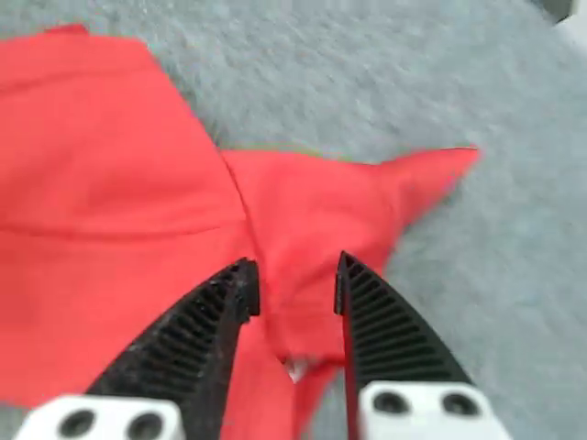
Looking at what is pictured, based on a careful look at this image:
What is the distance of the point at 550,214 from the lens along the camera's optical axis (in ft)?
0.883

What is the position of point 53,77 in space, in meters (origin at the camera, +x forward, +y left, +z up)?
(0.189, 0.106, 0.062)

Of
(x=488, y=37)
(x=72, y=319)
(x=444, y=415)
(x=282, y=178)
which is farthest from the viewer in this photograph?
(x=488, y=37)

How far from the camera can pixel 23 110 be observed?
7.24 inches

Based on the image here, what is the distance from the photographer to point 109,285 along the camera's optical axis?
0.617 ft

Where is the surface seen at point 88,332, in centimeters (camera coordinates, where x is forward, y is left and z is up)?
(18.4, 8.8, -5.2)

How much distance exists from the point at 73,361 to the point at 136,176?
85mm

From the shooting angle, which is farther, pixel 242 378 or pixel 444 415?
pixel 242 378

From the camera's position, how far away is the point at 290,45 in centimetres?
22.5

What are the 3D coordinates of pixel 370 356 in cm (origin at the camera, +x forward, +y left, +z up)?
(9.2, -1.8, -3.1)

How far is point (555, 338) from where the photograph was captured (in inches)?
10.35

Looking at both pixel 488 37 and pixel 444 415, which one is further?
pixel 488 37

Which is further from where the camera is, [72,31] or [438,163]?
[438,163]

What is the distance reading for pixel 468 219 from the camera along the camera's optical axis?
247 millimetres

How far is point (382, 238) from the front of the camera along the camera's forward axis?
0.224m

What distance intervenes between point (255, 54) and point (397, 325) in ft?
0.553

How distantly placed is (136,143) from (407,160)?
0.475ft

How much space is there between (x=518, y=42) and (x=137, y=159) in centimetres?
24.8

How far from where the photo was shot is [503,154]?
25.7 centimetres

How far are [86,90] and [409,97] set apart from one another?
0.559 ft

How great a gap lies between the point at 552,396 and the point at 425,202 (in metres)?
0.146

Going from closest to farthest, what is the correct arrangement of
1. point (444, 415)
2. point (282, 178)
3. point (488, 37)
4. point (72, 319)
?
1. point (444, 415)
2. point (72, 319)
3. point (282, 178)
4. point (488, 37)

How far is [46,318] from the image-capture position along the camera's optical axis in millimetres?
180
